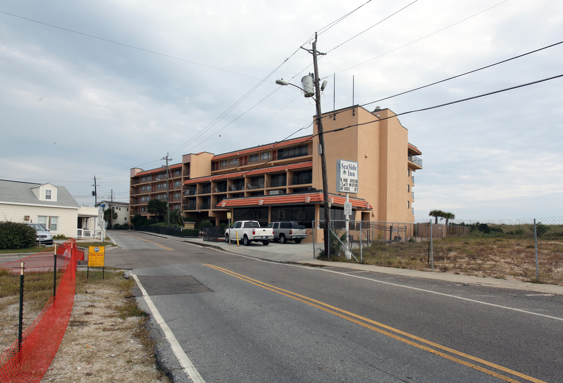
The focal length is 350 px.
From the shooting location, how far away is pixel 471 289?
31.6 feet

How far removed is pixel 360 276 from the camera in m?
12.1

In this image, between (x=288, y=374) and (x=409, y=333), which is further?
(x=409, y=333)

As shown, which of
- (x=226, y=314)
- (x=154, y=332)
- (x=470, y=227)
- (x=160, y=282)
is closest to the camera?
(x=154, y=332)

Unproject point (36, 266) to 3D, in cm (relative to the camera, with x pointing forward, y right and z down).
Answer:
(1168, -818, 252)

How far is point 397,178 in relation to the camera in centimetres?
4747

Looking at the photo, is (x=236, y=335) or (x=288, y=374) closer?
(x=288, y=374)

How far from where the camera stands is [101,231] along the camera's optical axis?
32.0 meters

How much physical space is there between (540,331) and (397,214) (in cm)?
4275

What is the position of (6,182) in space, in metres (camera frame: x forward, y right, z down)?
(34.88, -27.45, -0.88)

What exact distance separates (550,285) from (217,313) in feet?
31.3

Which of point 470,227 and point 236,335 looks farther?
point 470,227

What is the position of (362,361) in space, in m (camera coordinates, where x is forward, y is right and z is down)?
(4.44, 1.03, 2.17)

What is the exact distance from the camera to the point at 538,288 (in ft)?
31.9

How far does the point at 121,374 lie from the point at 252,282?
6627 mm

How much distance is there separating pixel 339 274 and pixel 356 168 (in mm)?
9134

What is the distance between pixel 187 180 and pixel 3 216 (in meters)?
36.5

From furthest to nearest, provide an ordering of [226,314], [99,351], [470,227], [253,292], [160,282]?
[470,227] > [160,282] > [253,292] > [226,314] > [99,351]

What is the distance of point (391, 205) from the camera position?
45000mm

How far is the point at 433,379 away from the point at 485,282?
8.13 m

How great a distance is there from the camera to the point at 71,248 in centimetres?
1099

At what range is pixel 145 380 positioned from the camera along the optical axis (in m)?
4.00

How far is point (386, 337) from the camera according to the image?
5.40m
